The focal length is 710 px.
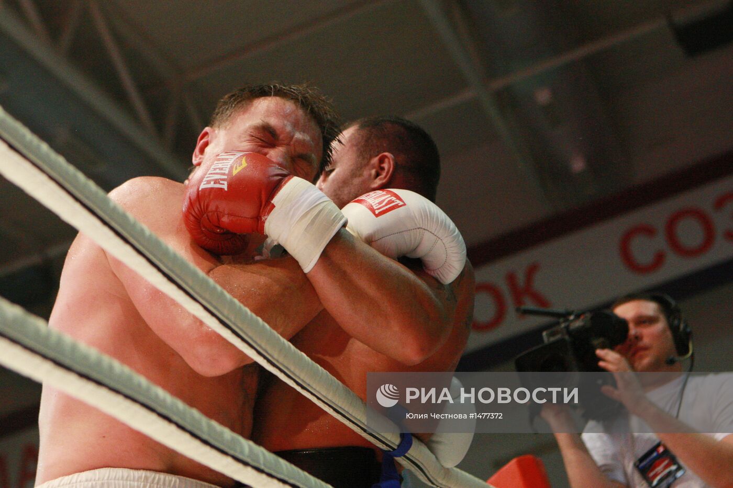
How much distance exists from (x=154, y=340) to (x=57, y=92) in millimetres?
3118

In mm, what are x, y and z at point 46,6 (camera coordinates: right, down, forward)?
(-1802, -1338, 3969)

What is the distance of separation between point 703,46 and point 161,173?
356cm

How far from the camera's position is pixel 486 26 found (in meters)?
4.04

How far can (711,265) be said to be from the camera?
13.6 ft

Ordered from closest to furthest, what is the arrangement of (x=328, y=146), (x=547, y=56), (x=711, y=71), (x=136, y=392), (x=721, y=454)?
(x=136, y=392), (x=328, y=146), (x=721, y=454), (x=547, y=56), (x=711, y=71)

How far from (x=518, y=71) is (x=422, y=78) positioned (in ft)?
2.71

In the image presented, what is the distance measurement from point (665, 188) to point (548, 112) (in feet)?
2.83

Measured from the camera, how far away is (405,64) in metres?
4.82

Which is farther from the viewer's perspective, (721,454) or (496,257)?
(496,257)

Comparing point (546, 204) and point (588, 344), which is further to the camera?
point (546, 204)

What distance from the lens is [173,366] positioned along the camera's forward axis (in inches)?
39.8

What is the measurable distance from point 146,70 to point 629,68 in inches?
133

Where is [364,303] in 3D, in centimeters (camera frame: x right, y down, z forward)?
(0, 9, 102)

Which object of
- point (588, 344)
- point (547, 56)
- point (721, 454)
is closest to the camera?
point (721, 454)

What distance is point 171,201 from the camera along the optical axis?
1088 mm

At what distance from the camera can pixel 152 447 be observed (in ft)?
3.15

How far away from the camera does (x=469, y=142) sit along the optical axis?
5535 mm

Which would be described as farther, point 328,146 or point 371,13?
point 371,13

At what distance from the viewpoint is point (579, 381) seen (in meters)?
2.17

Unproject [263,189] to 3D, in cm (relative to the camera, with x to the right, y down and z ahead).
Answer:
(-14, -8, 97)

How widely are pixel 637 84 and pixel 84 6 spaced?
12.4 ft

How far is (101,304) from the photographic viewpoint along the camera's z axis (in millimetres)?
1042
